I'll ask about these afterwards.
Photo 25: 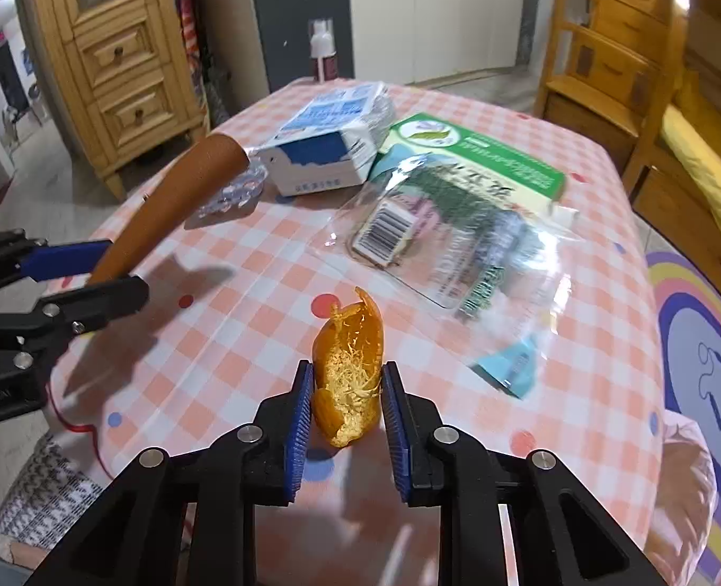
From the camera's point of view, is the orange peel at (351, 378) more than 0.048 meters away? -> Yes
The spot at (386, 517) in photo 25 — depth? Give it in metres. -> Around 0.104 meters
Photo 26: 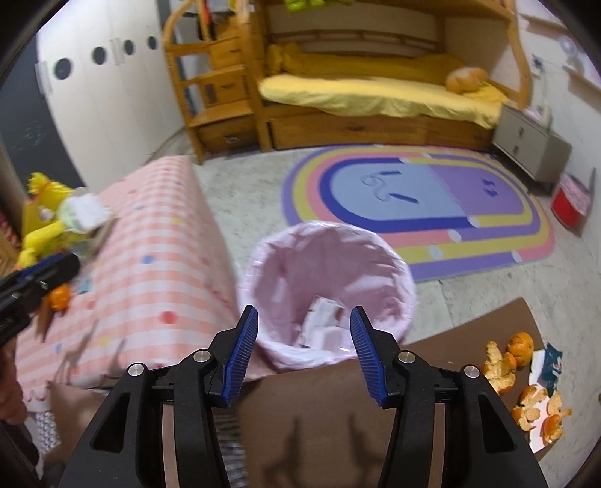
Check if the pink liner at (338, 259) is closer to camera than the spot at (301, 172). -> Yes
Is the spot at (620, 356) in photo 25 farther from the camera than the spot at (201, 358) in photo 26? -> Yes
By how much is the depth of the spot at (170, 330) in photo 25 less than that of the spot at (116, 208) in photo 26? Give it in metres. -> 0.153 meters
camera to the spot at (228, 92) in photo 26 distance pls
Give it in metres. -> Around 1.227 meters
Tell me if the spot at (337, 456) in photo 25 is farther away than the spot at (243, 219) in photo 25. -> No
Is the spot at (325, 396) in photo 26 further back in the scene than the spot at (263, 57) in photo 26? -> No
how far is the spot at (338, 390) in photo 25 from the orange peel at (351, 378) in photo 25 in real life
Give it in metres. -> Around 0.006 meters
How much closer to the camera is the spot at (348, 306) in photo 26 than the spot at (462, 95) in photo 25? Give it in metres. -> 0.910 meters
